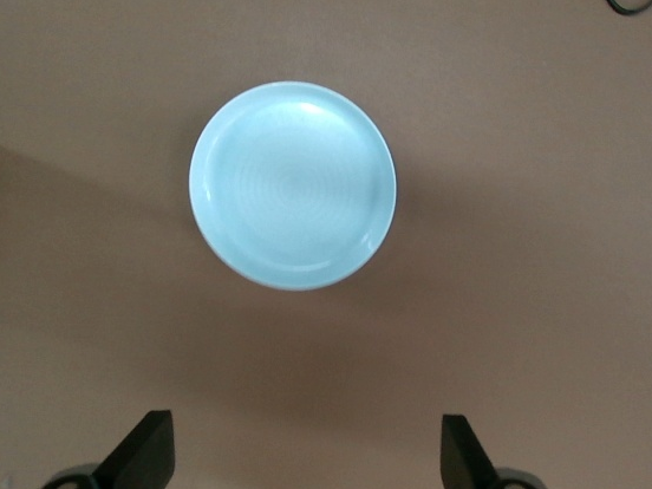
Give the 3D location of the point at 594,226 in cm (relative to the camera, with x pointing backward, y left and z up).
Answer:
(-42.2, -25.5, 1.7)

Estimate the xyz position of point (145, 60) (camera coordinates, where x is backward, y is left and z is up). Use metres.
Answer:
(-0.408, 0.157, 0.160)

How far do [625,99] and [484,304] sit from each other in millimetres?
221

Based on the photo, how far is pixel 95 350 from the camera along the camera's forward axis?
48.9 cm

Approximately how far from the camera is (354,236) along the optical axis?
17.05 inches

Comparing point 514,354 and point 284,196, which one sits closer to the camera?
point 284,196

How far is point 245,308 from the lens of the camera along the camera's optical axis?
46.7cm

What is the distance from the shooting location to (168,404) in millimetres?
503

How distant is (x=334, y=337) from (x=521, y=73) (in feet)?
0.987

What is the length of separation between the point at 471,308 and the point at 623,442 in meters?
0.242

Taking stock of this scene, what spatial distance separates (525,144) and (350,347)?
258mm

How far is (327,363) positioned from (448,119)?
268 millimetres

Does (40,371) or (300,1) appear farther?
(40,371)

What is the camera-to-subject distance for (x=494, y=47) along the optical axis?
1.269 feet

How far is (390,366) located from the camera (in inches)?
18.69

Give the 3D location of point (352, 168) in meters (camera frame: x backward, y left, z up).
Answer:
(-0.416, -0.024, 0.069)

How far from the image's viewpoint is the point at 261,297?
0.462 metres

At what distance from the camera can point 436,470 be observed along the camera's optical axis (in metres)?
0.508

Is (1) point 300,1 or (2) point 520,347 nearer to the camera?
(1) point 300,1

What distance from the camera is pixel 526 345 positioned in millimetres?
460

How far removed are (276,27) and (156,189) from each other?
0.600 ft

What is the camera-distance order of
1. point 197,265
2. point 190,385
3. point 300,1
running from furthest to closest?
1. point 190,385
2. point 197,265
3. point 300,1

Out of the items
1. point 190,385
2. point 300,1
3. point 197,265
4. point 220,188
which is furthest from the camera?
point 190,385
